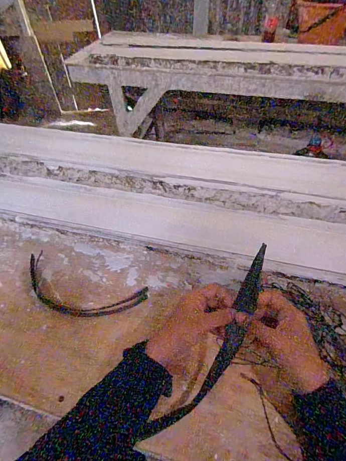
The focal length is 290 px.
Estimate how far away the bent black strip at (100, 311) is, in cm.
51.4
